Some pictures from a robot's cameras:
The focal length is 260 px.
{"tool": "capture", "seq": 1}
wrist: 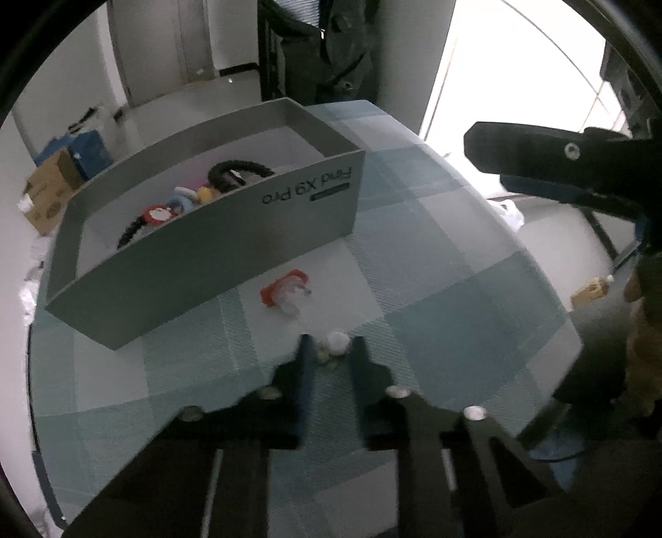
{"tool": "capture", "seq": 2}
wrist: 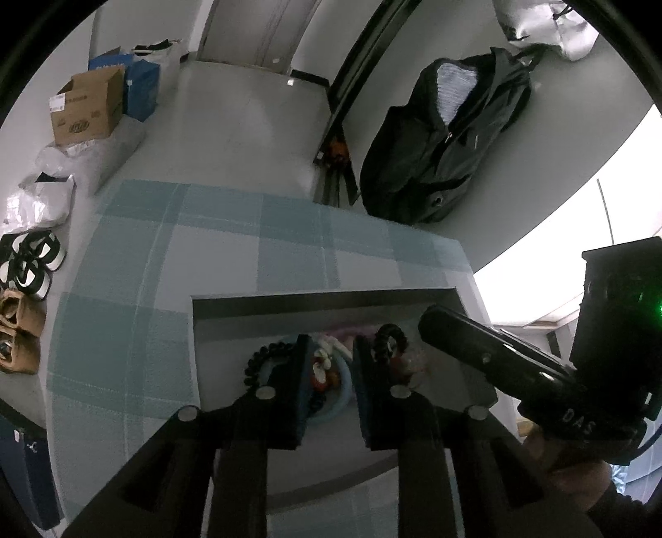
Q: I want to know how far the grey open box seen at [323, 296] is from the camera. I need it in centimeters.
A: The depth is 13.3 cm.
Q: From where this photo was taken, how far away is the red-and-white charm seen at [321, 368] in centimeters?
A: The red-and-white charm seen at [321, 368] sits about 14.4 cm away.
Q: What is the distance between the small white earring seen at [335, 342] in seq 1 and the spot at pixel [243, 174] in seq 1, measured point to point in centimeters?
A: roughly 14.4 cm
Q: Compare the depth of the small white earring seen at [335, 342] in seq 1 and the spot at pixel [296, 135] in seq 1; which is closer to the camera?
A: That would be the small white earring seen at [335, 342] in seq 1.
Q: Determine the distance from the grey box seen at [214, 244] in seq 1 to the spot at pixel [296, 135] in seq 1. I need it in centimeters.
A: It comes to 11.0 cm.
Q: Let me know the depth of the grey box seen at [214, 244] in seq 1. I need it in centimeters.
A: 10.7 cm.
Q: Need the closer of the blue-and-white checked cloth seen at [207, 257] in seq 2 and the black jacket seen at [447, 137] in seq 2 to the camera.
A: The closer one is the blue-and-white checked cloth.
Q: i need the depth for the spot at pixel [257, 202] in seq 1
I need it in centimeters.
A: Around 10.2 cm.
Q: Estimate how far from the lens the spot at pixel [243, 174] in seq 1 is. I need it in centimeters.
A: The spot at pixel [243, 174] in seq 1 sits about 17.7 cm away.
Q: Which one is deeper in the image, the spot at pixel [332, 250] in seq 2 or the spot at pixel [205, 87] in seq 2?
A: The spot at pixel [205, 87] in seq 2, by depth.
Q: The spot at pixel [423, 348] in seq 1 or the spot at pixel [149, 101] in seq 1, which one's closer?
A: Should be the spot at pixel [423, 348] in seq 1.
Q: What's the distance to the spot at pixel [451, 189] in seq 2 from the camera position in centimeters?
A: Approximately 40.6 cm.
